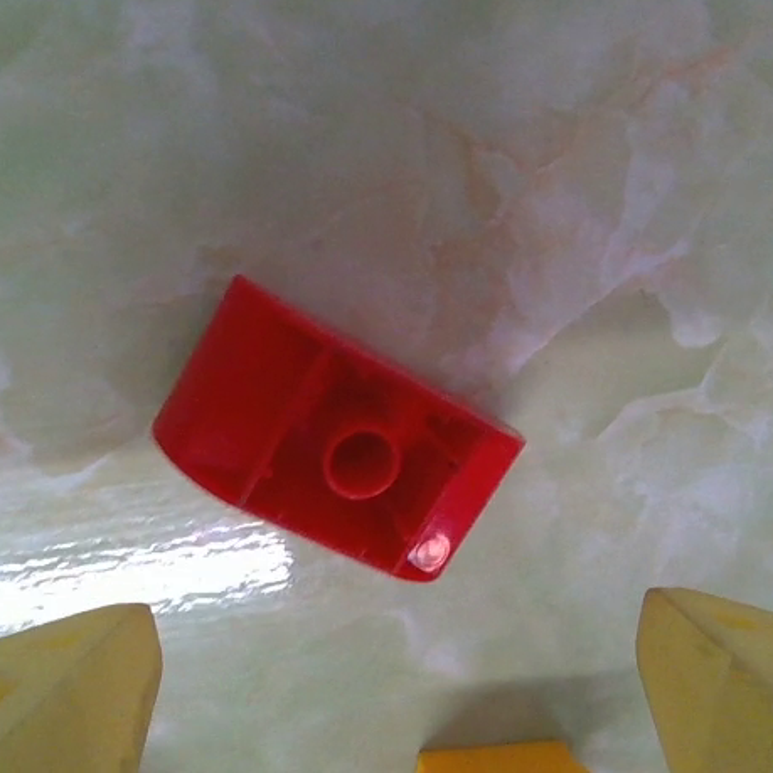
teleop check: sideways distance from claw to the red lego near (339, 453)? Round it.
It's 1 centimetre to the left.
Is moving up or moving down in the wrist cam view what aims the gripper at the red lego near (339, 453)?
Up, in the image.
Along the gripper's pointing direction, how far is the fingertip plane from the red lego near (339, 453)? Round it.
3 centimetres in the pointing direction.
